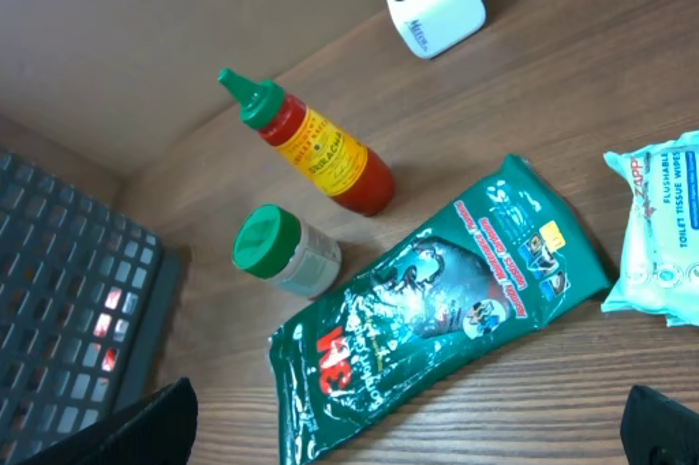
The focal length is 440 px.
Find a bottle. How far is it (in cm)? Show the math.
Position in the image: (324, 152)
Opposite edges: (222, 73), (386, 202)
Apparent size = √((386 − 222)² + (202 − 73)²) = 209 px
True size ≈ 17.7 cm
Distance = focal length × true size ÷ apparent size = 440 × 17.7 ÷ 209 = 37.3 cm
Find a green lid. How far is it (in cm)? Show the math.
Position in the image: (269, 236)
Opposite edges: (251, 273), (282, 210)
Apparent size = √((282 − 251)² + (273 − 210)²) = 70 px
True size ≈ 6.0 cm
Distance = focal length × true size ÷ apparent size = 440 × 6.0 ÷ 70 = 37.7 cm
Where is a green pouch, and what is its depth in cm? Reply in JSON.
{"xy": [493, 267], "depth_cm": 32.1}
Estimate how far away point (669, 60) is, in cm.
32.5
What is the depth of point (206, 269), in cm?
59.8
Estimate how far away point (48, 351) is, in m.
0.478
